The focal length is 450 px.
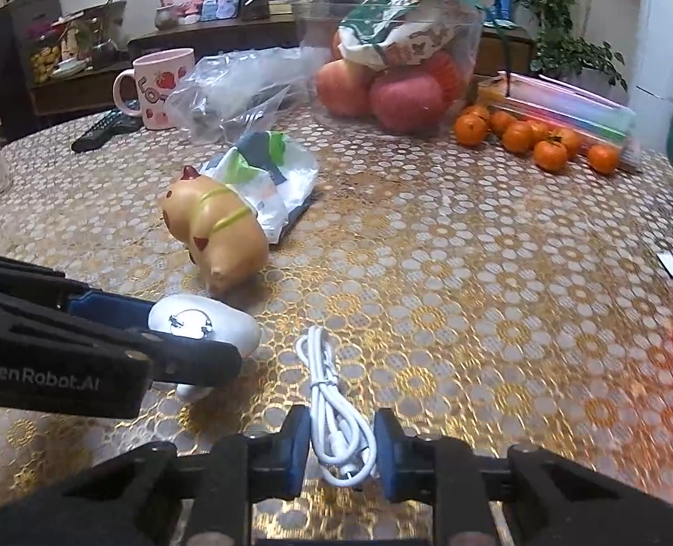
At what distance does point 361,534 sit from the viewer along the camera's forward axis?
0.506 feet

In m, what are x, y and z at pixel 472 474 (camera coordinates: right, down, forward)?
(0.026, 0.038, 0.076)

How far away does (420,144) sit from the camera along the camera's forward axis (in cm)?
45.1

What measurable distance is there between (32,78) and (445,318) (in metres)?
2.76

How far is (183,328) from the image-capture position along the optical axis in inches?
7.01

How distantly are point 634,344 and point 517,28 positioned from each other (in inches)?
66.18

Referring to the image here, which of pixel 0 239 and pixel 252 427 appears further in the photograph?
pixel 0 239

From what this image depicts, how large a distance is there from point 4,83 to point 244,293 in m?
2.81

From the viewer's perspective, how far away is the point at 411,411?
0.20 meters

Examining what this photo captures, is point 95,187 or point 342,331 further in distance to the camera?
point 95,187

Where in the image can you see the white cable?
(338, 419)

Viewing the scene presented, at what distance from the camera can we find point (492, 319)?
0.25 m

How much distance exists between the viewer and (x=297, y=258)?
0.979 ft

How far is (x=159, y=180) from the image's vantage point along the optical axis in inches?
16.30

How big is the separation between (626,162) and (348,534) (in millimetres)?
471

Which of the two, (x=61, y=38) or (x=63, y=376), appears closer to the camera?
(x=63, y=376)

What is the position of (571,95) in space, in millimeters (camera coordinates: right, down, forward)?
(283, -223, 460)

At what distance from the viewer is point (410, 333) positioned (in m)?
0.24
